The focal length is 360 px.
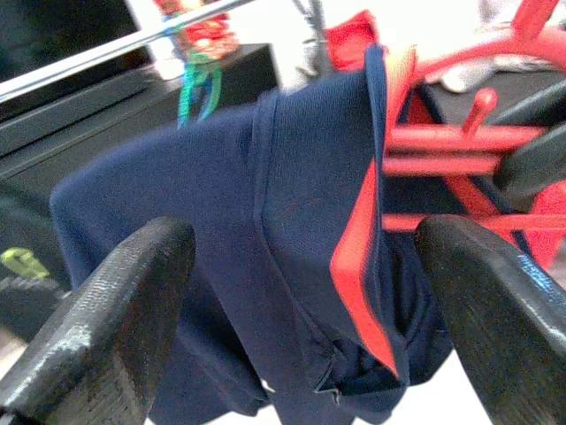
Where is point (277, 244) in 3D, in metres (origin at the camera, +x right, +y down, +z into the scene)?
(-0.004, 0.013, 0.140)

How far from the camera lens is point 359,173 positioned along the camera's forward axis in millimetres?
119

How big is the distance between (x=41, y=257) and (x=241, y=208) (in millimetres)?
523

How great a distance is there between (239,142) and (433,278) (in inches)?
3.14

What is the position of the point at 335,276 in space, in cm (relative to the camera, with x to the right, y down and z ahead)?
(1.9, 2.5, 13.6)

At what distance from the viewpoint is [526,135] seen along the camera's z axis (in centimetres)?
11.9

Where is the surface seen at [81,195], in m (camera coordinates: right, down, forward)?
(-0.088, -0.007, 0.153)

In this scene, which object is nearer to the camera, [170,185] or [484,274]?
[484,274]

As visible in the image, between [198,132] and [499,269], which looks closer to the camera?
[499,269]

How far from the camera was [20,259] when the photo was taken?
0.534 meters

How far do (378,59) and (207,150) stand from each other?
6.9 centimetres

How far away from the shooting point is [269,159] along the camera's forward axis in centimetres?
13.0

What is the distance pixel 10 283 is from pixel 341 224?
2.127ft

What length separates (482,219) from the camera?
0.144 meters

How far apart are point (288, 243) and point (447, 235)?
6.3cm

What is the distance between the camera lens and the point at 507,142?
0.397 feet

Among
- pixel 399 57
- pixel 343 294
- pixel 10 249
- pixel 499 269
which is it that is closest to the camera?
pixel 499 269

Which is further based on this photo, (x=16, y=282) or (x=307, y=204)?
(x=16, y=282)

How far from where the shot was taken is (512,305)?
0.064 metres

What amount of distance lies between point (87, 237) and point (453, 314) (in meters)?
0.149

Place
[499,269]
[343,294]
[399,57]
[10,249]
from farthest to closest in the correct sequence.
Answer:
[10,249] > [343,294] > [399,57] > [499,269]

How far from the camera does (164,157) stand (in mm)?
139

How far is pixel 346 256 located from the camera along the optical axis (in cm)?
12.9
